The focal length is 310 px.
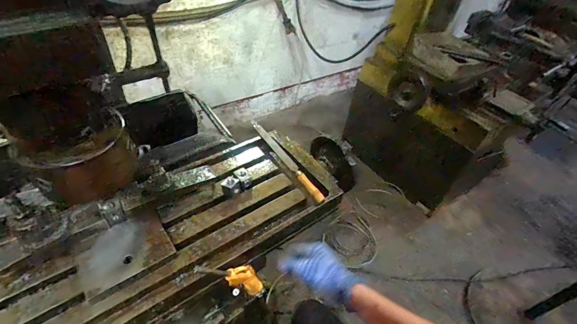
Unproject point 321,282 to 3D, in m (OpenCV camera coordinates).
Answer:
(0.048, 0.177, 0.452)

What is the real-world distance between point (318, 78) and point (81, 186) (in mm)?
1991

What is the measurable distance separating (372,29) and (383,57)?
718 mm

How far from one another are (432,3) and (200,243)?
1.314 metres

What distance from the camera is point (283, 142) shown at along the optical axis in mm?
715

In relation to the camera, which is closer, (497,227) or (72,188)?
(72,188)

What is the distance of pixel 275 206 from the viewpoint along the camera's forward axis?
1.877 feet

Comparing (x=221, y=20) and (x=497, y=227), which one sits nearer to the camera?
(x=497, y=227)

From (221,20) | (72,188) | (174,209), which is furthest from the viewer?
(221,20)

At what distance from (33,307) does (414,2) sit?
5.268 ft

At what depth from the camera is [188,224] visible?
21.31 inches

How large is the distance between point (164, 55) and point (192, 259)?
4.408 feet

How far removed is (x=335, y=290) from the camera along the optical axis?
443mm

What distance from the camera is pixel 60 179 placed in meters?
0.465

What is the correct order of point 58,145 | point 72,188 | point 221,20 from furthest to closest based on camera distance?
point 221,20 > point 72,188 > point 58,145

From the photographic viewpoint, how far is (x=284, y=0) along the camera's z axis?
5.581 feet

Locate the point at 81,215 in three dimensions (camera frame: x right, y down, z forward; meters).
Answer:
(-0.321, 0.084, 0.477)

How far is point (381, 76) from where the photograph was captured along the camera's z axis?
5.367 feet

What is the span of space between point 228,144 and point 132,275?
0.330m

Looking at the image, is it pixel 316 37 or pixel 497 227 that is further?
pixel 316 37

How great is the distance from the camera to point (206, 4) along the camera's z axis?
153.1 cm

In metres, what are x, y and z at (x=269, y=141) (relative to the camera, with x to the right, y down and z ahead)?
(-0.045, -0.047, 0.713)

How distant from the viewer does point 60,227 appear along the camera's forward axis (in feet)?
1.500
